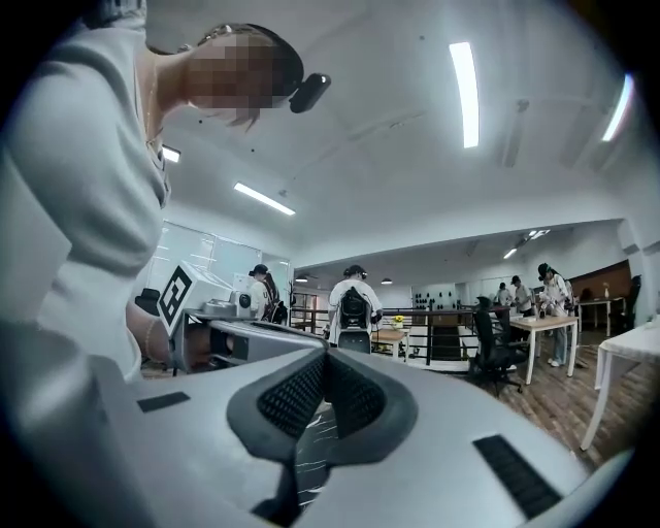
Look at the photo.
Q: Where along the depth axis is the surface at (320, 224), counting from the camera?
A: Around 349.7 centimeters
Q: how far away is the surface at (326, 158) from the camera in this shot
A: Around 200.4 centimeters
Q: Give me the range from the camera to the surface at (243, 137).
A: Around 160.1 centimeters
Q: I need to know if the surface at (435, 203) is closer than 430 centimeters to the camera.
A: Yes
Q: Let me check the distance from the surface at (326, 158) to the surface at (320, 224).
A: Around 161.1 centimeters
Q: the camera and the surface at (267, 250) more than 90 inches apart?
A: Yes
